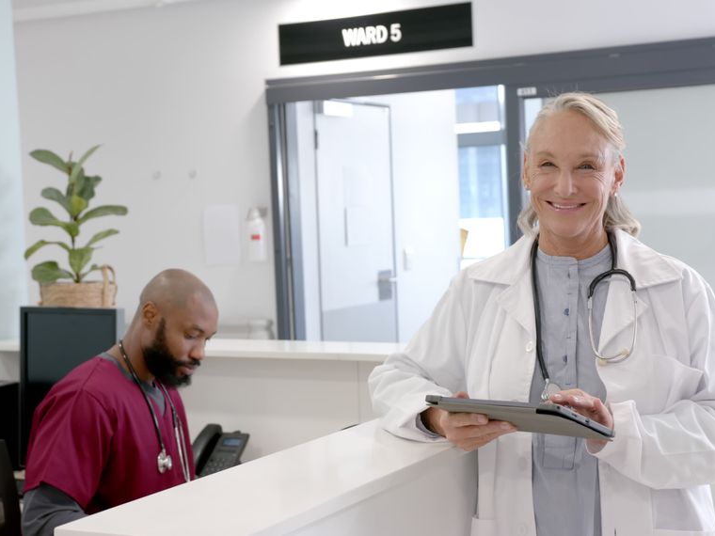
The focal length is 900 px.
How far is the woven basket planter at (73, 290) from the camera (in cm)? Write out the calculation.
Edges: (38, 286), (117, 286)
True size parallel to the image plane ≈ 32.0 cm
Apparent size = 117 − 38 = 79 px
Depth = focal length × true size / apparent size = 900 × 32.0 / 79 = 364.6 cm
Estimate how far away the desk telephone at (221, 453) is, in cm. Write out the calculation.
Edges: (192, 445), (247, 445)
True size parallel to the image plane ≈ 19.2 cm
Apparent size = 247 − 192 = 55 px
Depth = focal length × true size / apparent size = 900 × 19.2 / 55 = 314.2 cm
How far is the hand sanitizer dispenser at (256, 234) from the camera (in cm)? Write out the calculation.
Edges: (255, 207), (257, 262)
True size parallel to the image plane ≈ 31.1 cm
Apparent size = √((257 − 255)² + (262 − 207)²) = 55 px
Depth = focal length × true size / apparent size = 900 × 31.1 / 55 = 508.9 cm
